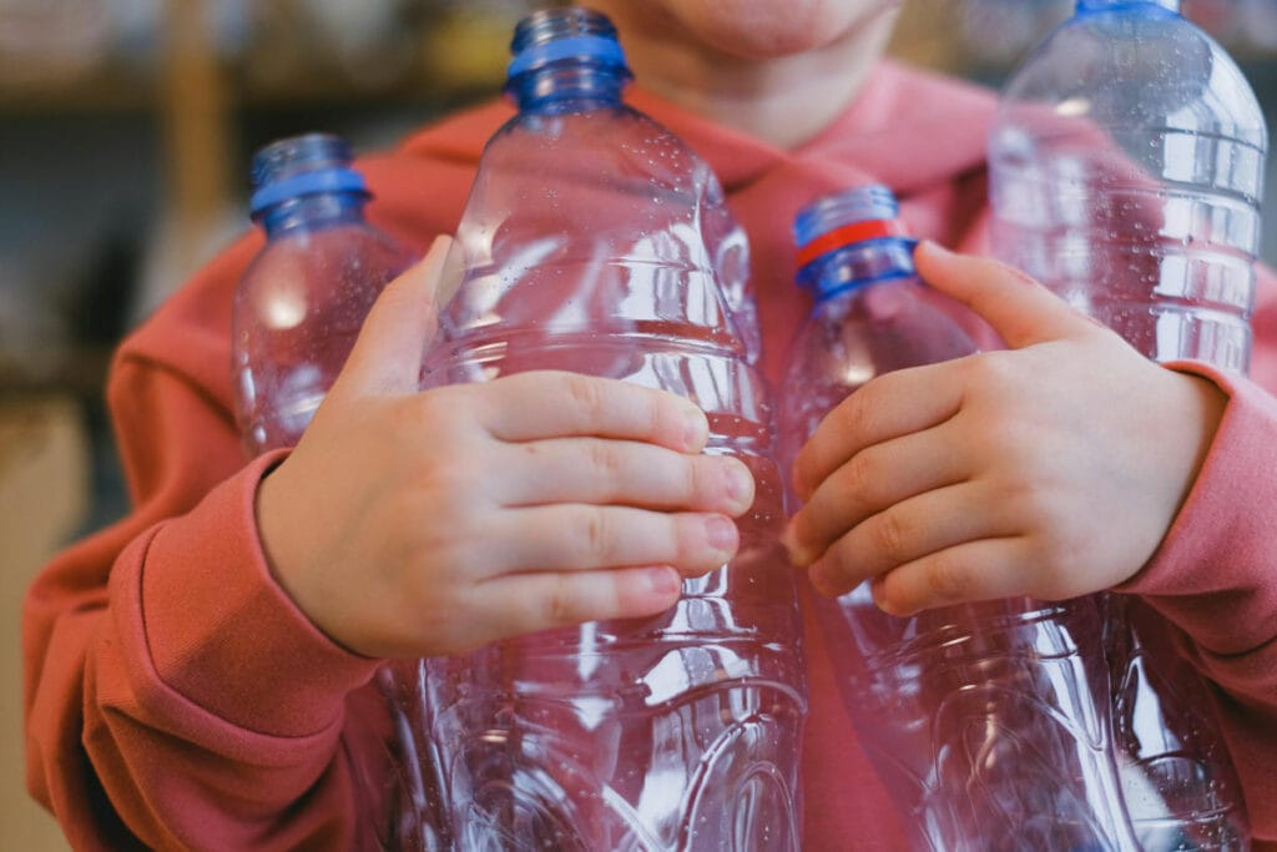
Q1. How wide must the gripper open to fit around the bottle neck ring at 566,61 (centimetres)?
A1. I'd estimate 3.0 centimetres.

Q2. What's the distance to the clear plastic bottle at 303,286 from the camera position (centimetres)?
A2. Maybe 54.8 centimetres.

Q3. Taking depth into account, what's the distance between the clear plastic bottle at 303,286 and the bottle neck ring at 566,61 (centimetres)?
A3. It comes to 10.0 centimetres.

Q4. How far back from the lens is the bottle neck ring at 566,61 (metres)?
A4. 0.510 metres or so.

